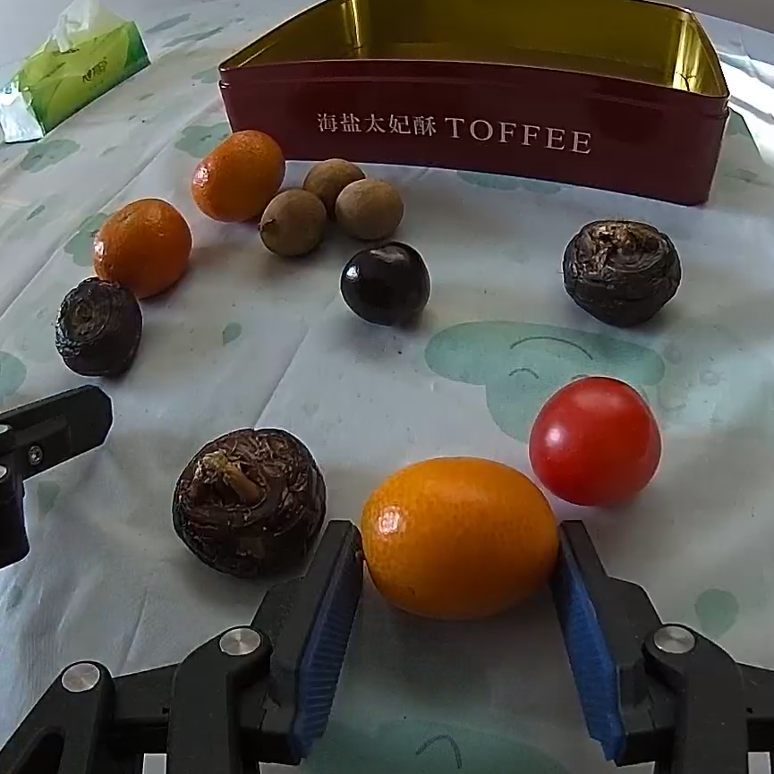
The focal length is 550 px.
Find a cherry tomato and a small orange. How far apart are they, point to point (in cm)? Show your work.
Cherry tomato: at (593, 448), depth ≈ 11.7 cm
Small orange: at (141, 246), depth ≈ 17.2 cm
Offset in the image plane ≈ 15.8 cm
Depth offset = 17.2 - 11.7 = 5.5 cm
Distance = √(offset in the image plane² + depth offset²) = √(15.8² + 5.5²) = 16.7 cm
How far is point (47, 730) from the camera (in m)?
0.047
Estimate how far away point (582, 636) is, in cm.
8.6
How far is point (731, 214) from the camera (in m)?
0.206
